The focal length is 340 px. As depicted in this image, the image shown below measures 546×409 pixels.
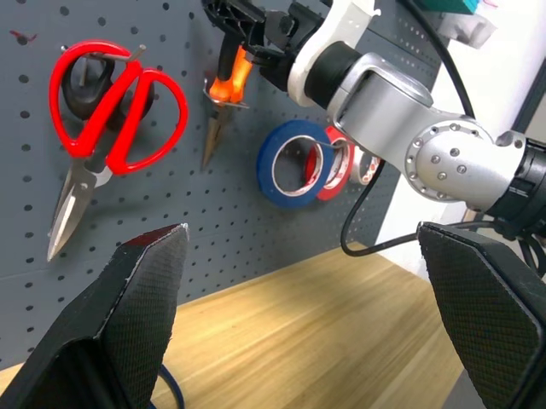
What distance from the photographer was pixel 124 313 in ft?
0.21

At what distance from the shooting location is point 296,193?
460mm

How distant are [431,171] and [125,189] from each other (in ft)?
0.85

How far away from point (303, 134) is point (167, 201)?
18.1 centimetres

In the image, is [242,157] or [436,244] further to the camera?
[242,157]

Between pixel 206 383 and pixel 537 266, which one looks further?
pixel 206 383

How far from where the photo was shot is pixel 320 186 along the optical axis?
0.48 meters

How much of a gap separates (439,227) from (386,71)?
0.555 ft

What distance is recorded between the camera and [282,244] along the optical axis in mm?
547

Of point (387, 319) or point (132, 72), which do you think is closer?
point (132, 72)

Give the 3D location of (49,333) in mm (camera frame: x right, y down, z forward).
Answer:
(-40, 23, 59)

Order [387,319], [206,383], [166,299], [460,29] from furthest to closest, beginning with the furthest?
[460,29]
[387,319]
[206,383]
[166,299]

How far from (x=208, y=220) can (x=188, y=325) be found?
0.13 m

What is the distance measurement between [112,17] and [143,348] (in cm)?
26.4

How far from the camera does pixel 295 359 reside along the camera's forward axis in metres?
0.38

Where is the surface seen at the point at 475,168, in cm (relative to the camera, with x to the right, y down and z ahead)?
(13.5, -2.4, 22.0)

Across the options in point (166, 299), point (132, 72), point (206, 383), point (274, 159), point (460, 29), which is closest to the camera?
point (166, 299)

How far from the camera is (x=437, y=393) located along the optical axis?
0.38 meters

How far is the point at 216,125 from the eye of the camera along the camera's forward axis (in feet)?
1.09

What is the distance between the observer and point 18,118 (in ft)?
0.77

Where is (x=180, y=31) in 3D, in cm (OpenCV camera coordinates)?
(-7.9, -15.0, 28.9)

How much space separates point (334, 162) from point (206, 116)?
0.24 metres

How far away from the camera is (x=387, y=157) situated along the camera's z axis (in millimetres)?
245
